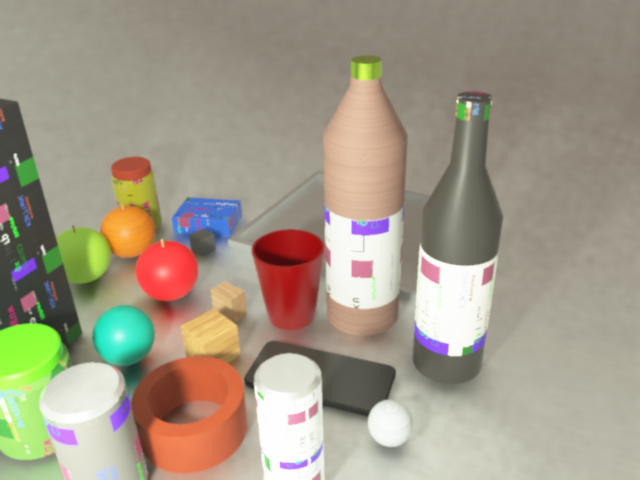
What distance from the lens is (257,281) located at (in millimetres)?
843

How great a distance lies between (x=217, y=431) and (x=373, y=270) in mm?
241

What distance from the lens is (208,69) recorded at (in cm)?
169.3

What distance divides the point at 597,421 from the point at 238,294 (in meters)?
0.410

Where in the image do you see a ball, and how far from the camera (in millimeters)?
[390,423], 580 millimeters

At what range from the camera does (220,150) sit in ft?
4.013

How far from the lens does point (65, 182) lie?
1.117m

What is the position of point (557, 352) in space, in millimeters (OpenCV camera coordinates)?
(266, 126, 711)

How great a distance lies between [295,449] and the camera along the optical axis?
509mm

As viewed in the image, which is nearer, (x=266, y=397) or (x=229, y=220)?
(x=266, y=397)

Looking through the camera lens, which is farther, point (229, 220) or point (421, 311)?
point (229, 220)

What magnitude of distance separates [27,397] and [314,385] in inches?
10.36

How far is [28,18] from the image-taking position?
2.302 m

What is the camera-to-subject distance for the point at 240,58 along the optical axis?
5.835ft

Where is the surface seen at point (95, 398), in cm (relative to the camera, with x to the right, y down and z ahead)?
(-17.6, 12.5, 49.8)

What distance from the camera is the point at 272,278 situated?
70.8cm

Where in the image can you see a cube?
(202, 242)

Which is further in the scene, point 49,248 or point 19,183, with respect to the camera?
point 49,248

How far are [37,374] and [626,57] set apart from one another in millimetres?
1677
